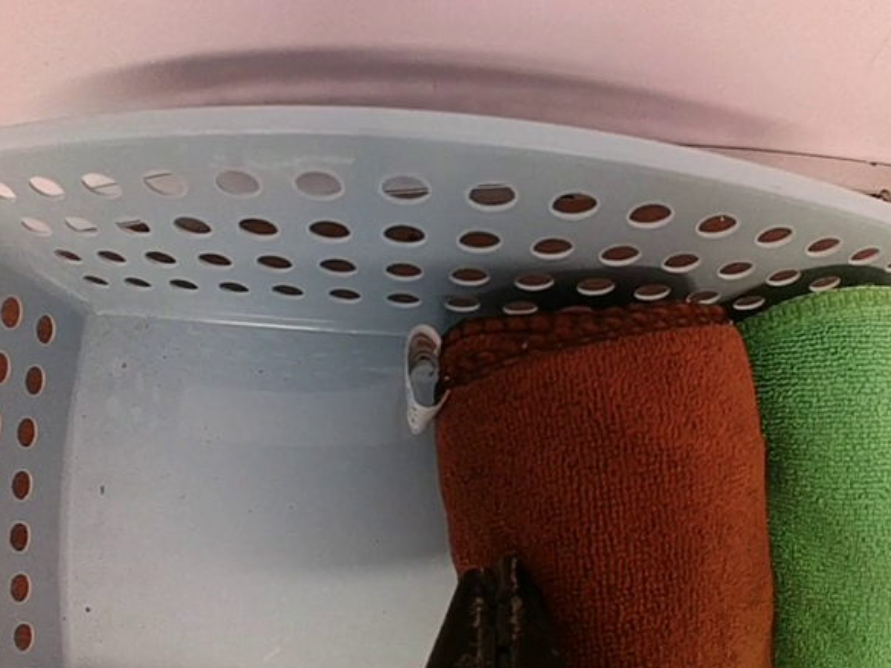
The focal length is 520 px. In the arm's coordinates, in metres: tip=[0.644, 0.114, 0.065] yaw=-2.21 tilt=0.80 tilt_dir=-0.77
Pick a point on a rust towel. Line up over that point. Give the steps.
Rust towel: pixel (600, 447)
Where the gripper would land: (475, 568)
Gap right in the picture ≈ 0.015 m
Gap up in the picture ≈ 0.026 m
Picture right, in the arm's axes = (cos(yaw), sin(yaw)) = (cos(-2.21), sin(-2.21)) = (-0.597, -0.803)
Picture up, in the arm's axes = (-sin(yaw), cos(yaw)) = (0.803, -0.597)
Move = gap right × picture right + gap up × picture up = 0.015 × (-0.597, -0.803) + 0.026 × (0.803, -0.597) = (0.012, -0.028) m
Target = tip + move = (0.644, 0.114) + (0.012, -0.028) = (0.656, 0.086) m
Distance to move = √(0.012² + (-0.028)²) = 0.030 m
Lined up before the move (within 0.02 m)? 0.030 ≥ 0.02, so no
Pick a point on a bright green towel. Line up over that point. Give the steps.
Bright green towel: pixel (849, 362)
Where the gripper would land: (475, 568)
Gap right in the picture ≈ 0.076 m
Gap up in the picture ≈ 0.040 m
Picture right, in the arm's axes = (cos(yaw), sin(yaw)) = (cos(-2.21), sin(-2.21)) = (-0.597, -0.803)
Picture up, in the arm's axes = (-sin(yaw), cos(yaw)) = (0.803, -0.597)
Move = gap right × picture right + gap up × picture up = 0.076 × (-0.597, -0.803) + 0.040 × (0.803, -0.597) = (-0.013, -0.085) m
Target = tip + move = (0.644, 0.114) + (-0.013, -0.085) = (0.631, 0.029) m
Distance to move = √((-0.013)² + (-0.085)²) = 0.086 m
Lined up before the move (within 0.02 m)? 0.086 ≥ 0.02, so no
